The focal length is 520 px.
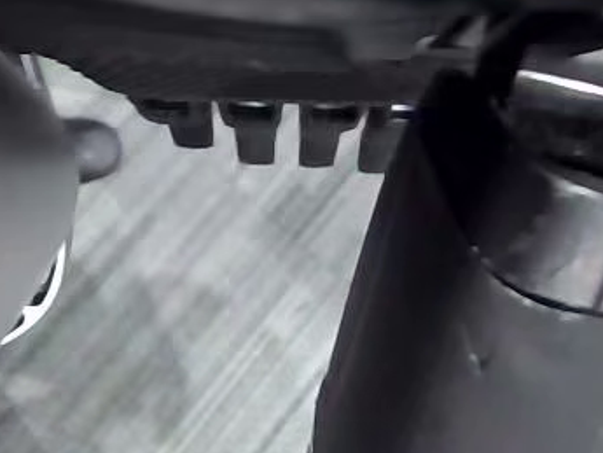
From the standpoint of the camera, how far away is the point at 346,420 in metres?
0.064

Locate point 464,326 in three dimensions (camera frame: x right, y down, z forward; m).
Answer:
(0.016, 0.010, 0.051)

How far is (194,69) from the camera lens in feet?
0.227

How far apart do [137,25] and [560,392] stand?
56mm

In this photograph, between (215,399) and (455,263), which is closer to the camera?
(455,263)

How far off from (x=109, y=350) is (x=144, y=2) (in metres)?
0.635

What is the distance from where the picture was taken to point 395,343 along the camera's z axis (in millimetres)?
57

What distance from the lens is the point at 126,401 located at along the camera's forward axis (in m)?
0.633

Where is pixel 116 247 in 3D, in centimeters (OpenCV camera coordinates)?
(-21.8, 2.5, 61.6)

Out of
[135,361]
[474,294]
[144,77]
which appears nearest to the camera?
[474,294]

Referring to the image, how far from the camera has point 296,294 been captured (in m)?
0.666

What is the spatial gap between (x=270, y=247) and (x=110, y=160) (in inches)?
8.30

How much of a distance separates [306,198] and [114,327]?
0.918ft

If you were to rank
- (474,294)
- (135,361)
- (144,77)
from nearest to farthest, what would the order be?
(474,294), (144,77), (135,361)

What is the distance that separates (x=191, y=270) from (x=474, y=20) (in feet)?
1.988

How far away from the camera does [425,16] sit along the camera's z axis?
5.2 cm

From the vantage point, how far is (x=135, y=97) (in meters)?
0.091

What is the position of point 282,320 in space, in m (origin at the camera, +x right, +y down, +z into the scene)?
(-0.025, 0.121, 0.666)

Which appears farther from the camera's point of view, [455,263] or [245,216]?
[245,216]

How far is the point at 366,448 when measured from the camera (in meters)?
0.061

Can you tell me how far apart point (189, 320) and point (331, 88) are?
591mm

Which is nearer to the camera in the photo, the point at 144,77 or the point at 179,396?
the point at 144,77

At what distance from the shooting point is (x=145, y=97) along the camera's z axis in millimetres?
91
